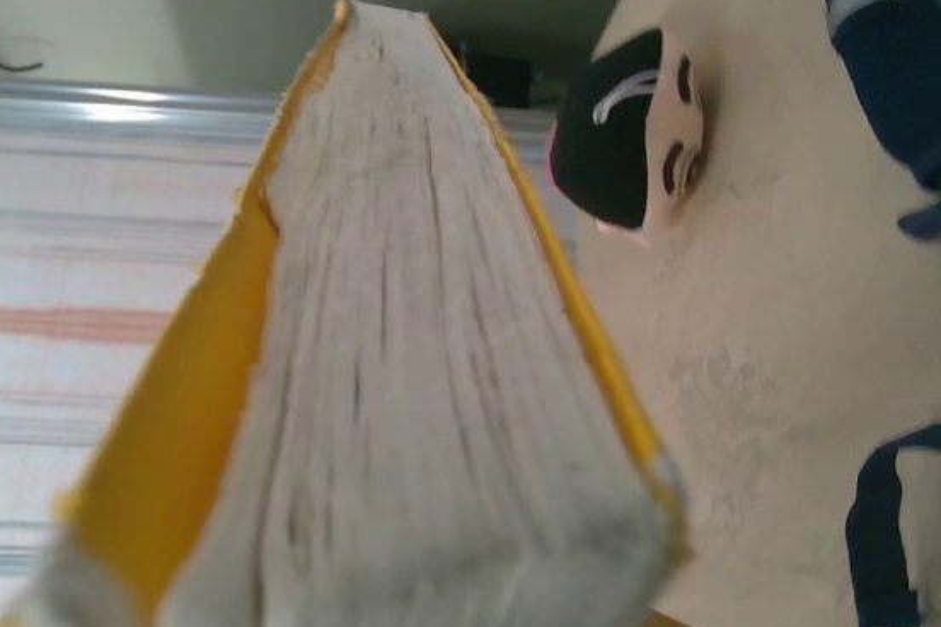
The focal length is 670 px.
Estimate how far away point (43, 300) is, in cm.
66.0
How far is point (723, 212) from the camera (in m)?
0.40
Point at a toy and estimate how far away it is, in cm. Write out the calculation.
Pixel: (624, 149)
Endpoints: (602, 228), (662, 31)
Span in the image = √((662 - 602)² + (228 - 31)²) = 206 px
Actual span ≈ 12.3 cm
Distance from the camera = focal length × actual span / span in the image = 670 × 12.3 / 206 = 40.0 cm
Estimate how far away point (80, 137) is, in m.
0.70
